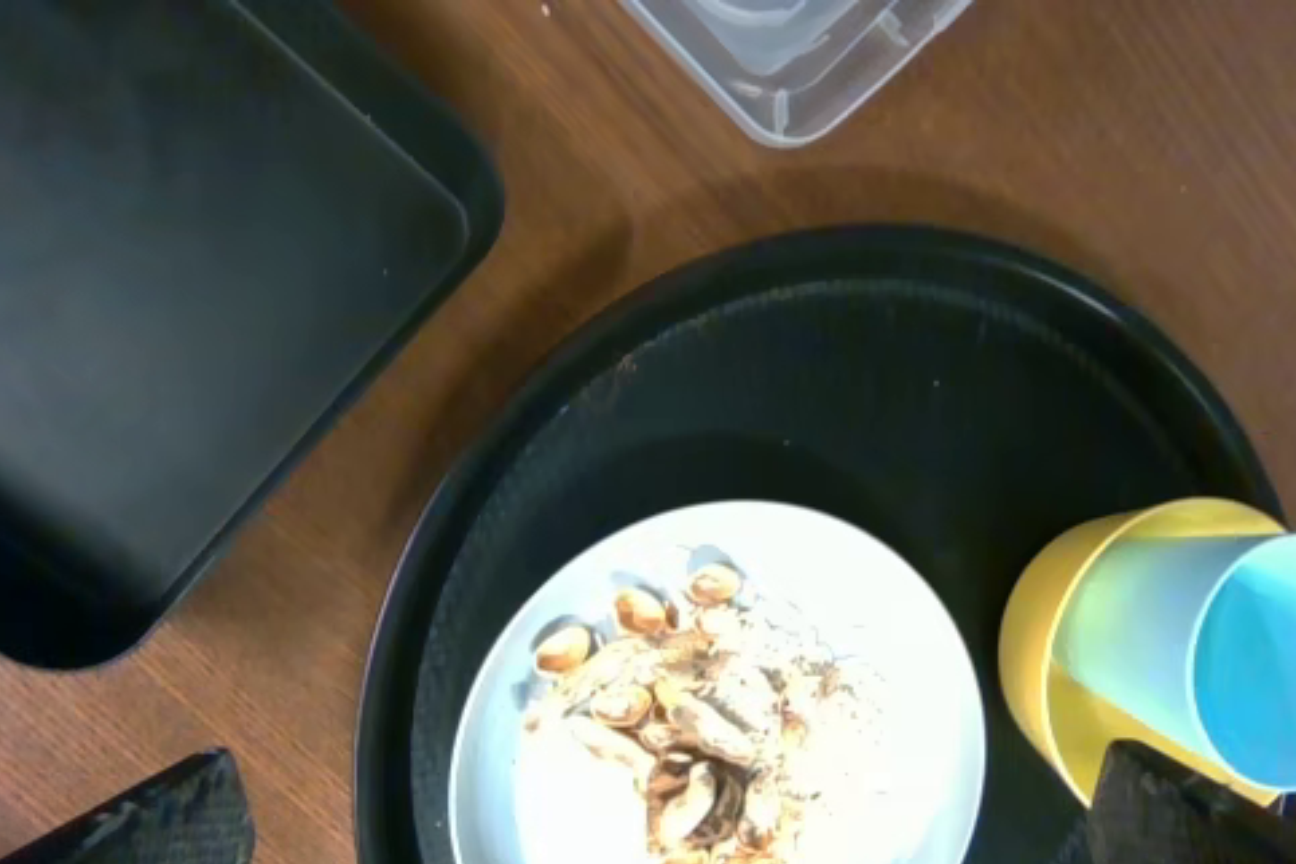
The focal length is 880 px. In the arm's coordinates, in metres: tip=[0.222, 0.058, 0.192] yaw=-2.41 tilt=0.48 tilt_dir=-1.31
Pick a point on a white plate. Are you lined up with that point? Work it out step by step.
White plate: pixel (548, 849)
Where the gripper would land: (534, 567)
Gap right in the picture: about 0.005 m
Gap up in the picture: about -0.096 m
Picture right, in the arm's axes = (cos(yaw), sin(yaw)) = (cos(-2.41), sin(-2.41)) = (-0.744, -0.668)
Picture up, in the arm's axes = (-sin(yaw), cos(yaw)) = (0.668, -0.744)
Move = gap right * picture right + gap up * picture up = 0.005 * (-0.744, -0.668) + (-0.096) * (0.668, -0.744) = (-0.068, 0.068) m
New position = tip + move = (0.222, 0.058) + (-0.068, 0.068) = (0.154, 0.126) m
Distance to move = sqrt((-0.068)^2 + 0.068^2) = 0.096 m
Lined up (within 0.02 m)? 0.096 >= 0.02, so no
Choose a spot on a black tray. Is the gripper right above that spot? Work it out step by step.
Black tray: pixel (159, 205)
Where the gripper would land: (534, 567)
Gap right in the picture: about -0.114 m
Gap up in the picture: about 0.111 m
Picture right, in the arm's axes = (cos(yaw), sin(yaw)) = (cos(-2.41), sin(-2.41)) = (-0.744, -0.668)
Picture up, in the arm's axes = (-sin(yaw), cos(yaw)) = (0.668, -0.744)
Move = gap right * picture right + gap up * picture up = -0.114 * (-0.744, -0.668) + 0.111 * (0.668, -0.744) = (0.159, -0.006) m
New position = tip + move = (0.222, 0.058) + (0.159, -0.006) = (0.381, 0.052) m
Distance to move = sqrt(0.159^2 + (-0.006)^2) = 0.159 m
Lined up (within 0.02 m)? 0.159 >= 0.02, so no
